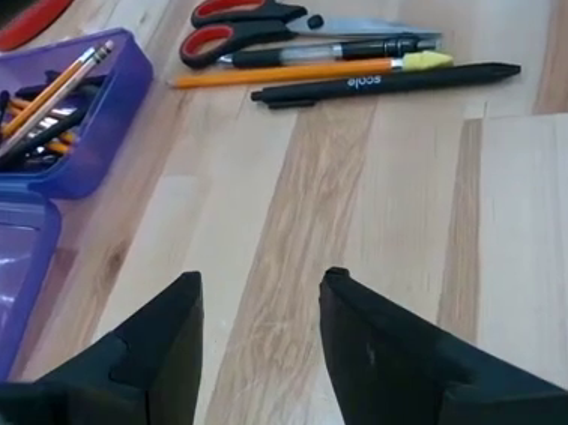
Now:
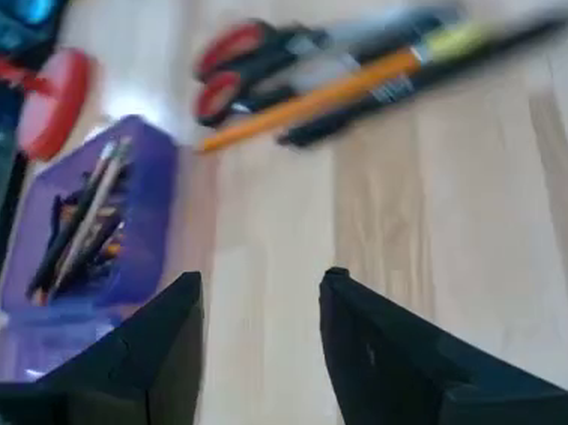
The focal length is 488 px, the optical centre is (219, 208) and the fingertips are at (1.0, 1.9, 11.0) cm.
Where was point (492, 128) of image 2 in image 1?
[429, 135]
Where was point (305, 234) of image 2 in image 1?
[253, 178]
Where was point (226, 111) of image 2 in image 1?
[212, 59]
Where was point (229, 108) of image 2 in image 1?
[216, 58]
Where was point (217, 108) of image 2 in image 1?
[204, 54]
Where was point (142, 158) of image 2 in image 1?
[120, 73]
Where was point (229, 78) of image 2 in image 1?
[224, 32]
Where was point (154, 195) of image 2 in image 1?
[120, 109]
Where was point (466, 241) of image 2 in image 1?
[383, 211]
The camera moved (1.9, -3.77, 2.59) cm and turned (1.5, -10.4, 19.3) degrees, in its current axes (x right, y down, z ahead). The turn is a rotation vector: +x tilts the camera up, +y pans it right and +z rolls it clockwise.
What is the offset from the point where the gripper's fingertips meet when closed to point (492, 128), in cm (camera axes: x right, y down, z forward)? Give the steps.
Same point in image 1: (429, 135)
Lens distortion: small
With the camera's turn undone = (429, 135) rotated by (-1.5, 10.4, -19.3) degrees = (502, 55)
Shift in y = 55 - 128 = -73 px
Pixels from centre = 55 - 208 = -153 px
Depth = (focal length · move down - pixels from centre · move ahead) / shift = (488 · (-3.77) - (-153) · 2.59) / (-73) = (-1839.76 - (-396.27)) / (-73) = -1443.49 / (-73) = 19.8 cm
Right of the camera = (x - centre x) · depth / focal length = (492 - 219) · 19.8 / 488 = 11.1 cm
Down from the camera = (y - centre y) · depth / focal length = (128 - 208) · 19.8 / 488 = -3.2 cm
Offset = (right, down, depth) - fingertips = (11.1, -3.2, 19.8) - (1.0, 1.9, 11.0) = (10.1, -5.1, 8.8) cm
Would the fingertips close on that exact spot? no
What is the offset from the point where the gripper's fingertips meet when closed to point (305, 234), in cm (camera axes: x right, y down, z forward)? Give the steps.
Same point in image 1: (253, 178)
Lens distortion: small
With the camera's turn undone = (253, 178) rotated by (-1.5, 10.4, -19.3) degrees = (332, 165)
Shift in y = 165 - 234 = -69 px
Pixels from centre = 165 - 208 = -43 px
Depth = (focal length · move down - pixels from centre · move ahead) / shift = (488 · (-3.77) - (-43) · 2.59) / (-69) = (-1839.76 - (-111.37)) / (-69) = -1728.39 / (-69) = 25.0 cm
Right of the camera = (x - centre x) · depth / focal length = (305 - 219) · 25.0 / 488 = 4.4 cm
Down from the camera = (y - centre y) · depth / focal length = (234 - 208) · 25.0 / 488 = 1.3 cm
Offset = (right, down, depth) - fingertips = (4.4, 1.3, 25.0) - (1.0, 1.9, 11.0) = (3.4, -0.6, 14.0) cm
Would the fingertips close on that exact spot? no
